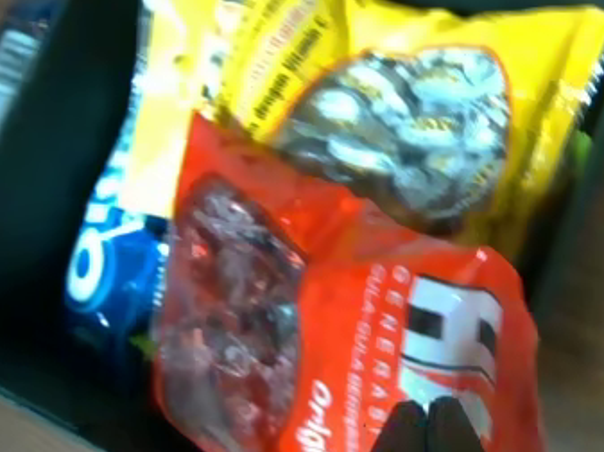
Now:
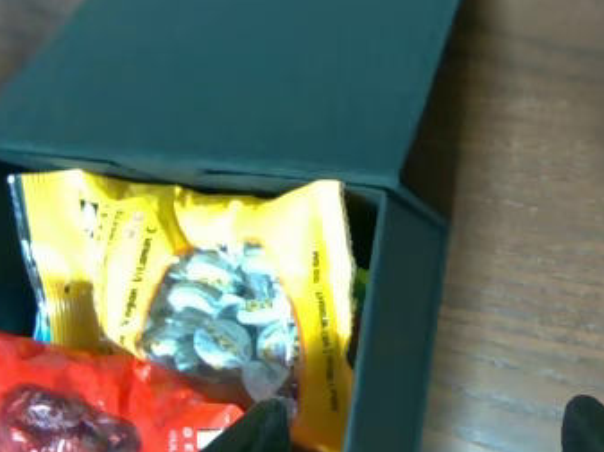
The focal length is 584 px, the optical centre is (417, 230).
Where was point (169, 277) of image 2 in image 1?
[328, 78]
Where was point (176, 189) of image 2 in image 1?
out of view
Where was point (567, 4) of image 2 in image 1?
out of view
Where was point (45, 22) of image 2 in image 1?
out of view
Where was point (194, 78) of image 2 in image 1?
out of view
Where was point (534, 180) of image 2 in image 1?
out of view
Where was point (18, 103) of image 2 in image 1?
out of view
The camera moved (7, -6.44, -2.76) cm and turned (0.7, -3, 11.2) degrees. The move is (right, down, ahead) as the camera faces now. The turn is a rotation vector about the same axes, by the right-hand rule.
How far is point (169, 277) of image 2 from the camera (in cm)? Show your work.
Same point in image 1: (328, 78)
Lens distortion: small
Without the rotation = (328, 78) rotated by (-0.7, 3, -11.2) degrees = (332, 104)
Disparity in y = 104 - 277 = -173 px
Pixels from centre = 104 - 230 = -126 px
Depth = (focal length * move down - pixels from centre * move ahead) / disparity = (584 * (-6.44) - (-126) * (-2.76)) / (-173) = (-3760.96 - 347.76) / (-173) = -4108.72 / (-173) = 23.7 cm
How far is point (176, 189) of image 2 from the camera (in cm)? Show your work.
Same point in image 1: out of view, so can't triangulate
Estimated depth ~ 24.6 cm
